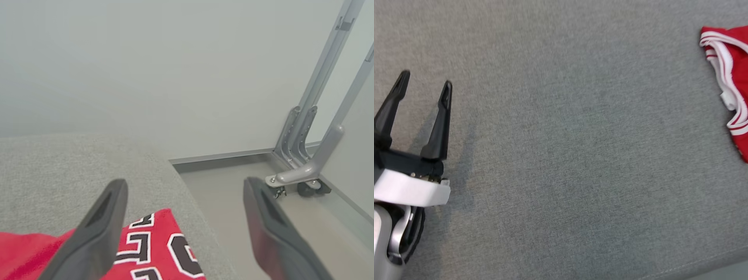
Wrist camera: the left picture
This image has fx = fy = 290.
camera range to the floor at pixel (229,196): 31.0 inches.
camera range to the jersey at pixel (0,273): 6.3 inches.
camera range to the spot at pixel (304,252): 2.9 inches.
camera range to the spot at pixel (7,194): 9.9 inches.
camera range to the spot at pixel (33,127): 24.0 inches.
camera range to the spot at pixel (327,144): 31.1 inches.
